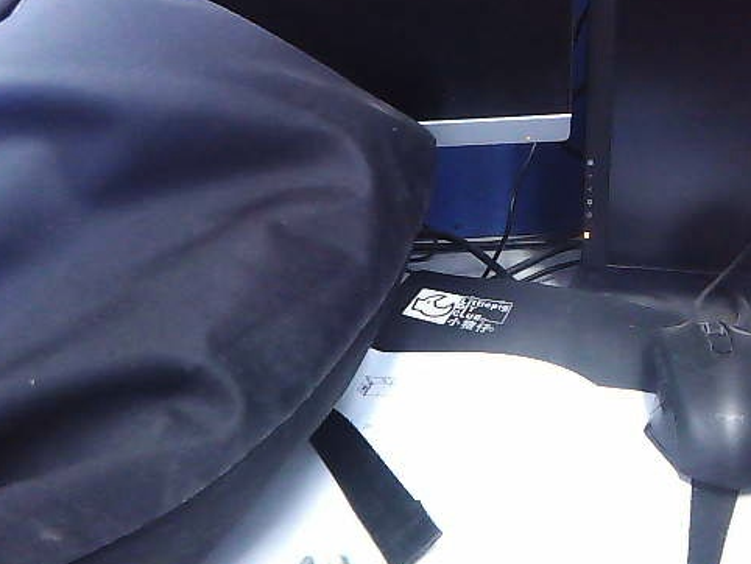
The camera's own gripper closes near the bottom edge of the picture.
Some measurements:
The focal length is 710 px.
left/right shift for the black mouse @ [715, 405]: 17 centimetres to the right
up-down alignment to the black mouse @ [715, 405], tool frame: 15 centimetres down
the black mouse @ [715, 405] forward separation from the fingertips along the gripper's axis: 21 centimetres
